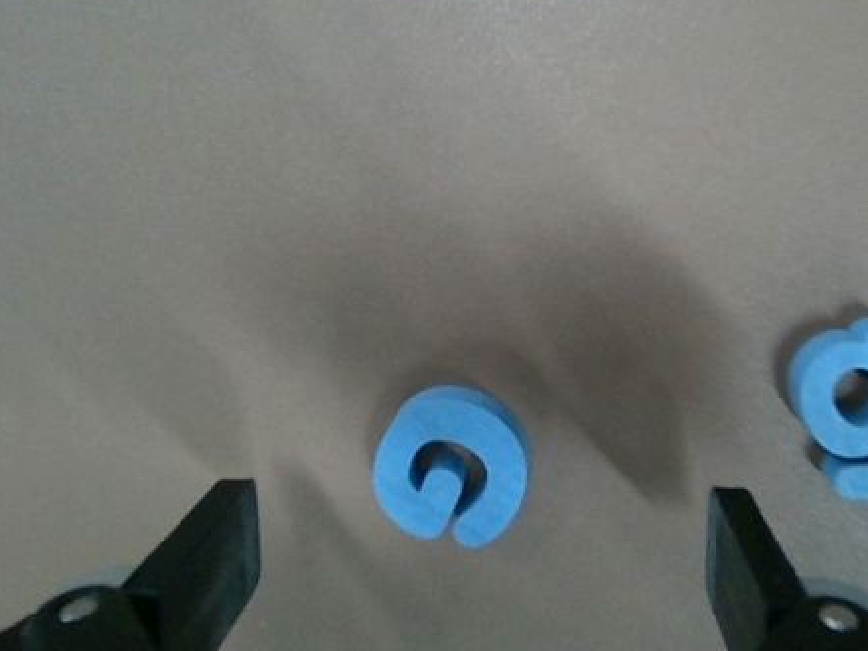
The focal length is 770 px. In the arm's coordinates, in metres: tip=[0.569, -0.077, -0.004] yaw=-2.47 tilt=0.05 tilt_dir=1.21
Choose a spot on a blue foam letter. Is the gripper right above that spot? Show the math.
Blue foam letter: pixel (440, 417)
Where the gripper would land: (485, 522)
Gap right in the image ~ -0.007 m
Gap up in the image ~ 0.026 m
Image right, in the arm's axes = (cos(yaw), sin(yaw)) = (cos(-2.47), sin(-2.47)) = (-0.783, -0.622)
Image up, in the arm's axes = (-sin(yaw), cos(yaw)) = (0.622, -0.783)
Move = gap right * image right + gap up * image up = -0.007 * (-0.783, -0.622) + 0.026 * (0.622, -0.783) = (0.022, -0.016) m
Target = tip + move = (0.569, -0.077) + (0.022, -0.016) = (0.591, -0.093) m
Distance to move = sqrt(0.022**2 + (-0.016)**2) = 0.027 m
Lined up (within 0.02 m)? 0.027 >= 0.02, so no
